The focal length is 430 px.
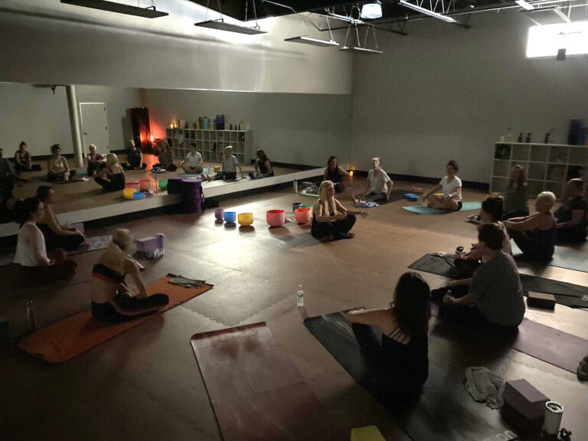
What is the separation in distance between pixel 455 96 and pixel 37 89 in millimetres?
8879

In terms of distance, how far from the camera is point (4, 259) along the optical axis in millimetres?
5742

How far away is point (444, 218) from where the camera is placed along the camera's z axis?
775 cm

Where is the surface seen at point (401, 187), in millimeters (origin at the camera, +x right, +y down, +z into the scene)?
(2688, -813, 10688)

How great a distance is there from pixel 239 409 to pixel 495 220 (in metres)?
3.24

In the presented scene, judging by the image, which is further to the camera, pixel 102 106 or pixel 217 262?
pixel 102 106

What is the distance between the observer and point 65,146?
7.82 meters

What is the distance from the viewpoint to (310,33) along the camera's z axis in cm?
1040

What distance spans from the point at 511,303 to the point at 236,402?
2425 mm

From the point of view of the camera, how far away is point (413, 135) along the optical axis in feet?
37.2

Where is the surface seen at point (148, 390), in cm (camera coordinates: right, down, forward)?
(-106, 124, 313)

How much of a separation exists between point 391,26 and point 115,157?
7.62 meters

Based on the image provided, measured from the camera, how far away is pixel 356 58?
11.9 m

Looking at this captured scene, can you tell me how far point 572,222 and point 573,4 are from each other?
5.18m

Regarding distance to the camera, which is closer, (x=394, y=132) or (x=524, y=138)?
(x=524, y=138)

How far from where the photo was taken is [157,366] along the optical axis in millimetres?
3424

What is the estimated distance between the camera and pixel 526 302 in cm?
448

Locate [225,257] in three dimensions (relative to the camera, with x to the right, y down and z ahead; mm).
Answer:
(-937, 508, 5852)

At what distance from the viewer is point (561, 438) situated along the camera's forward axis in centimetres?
259

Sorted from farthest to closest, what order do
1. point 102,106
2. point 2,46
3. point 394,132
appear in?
point 394,132 > point 102,106 > point 2,46

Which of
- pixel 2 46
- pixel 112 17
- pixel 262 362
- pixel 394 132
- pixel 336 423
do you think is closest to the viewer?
pixel 336 423

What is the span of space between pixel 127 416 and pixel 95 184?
665 cm
